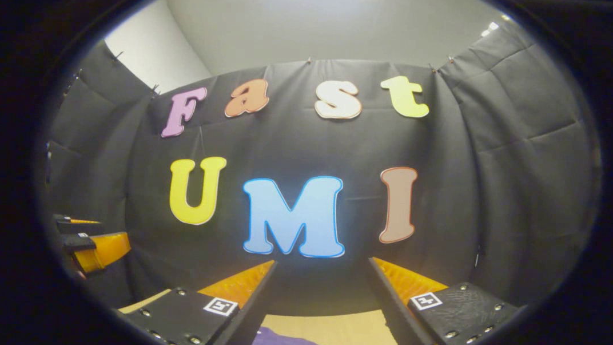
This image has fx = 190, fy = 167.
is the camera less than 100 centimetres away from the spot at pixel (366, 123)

yes

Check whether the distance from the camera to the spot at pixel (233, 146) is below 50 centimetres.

no

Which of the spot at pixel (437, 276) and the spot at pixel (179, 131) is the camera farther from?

the spot at pixel (179, 131)

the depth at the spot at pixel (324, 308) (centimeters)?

60.5 centimetres

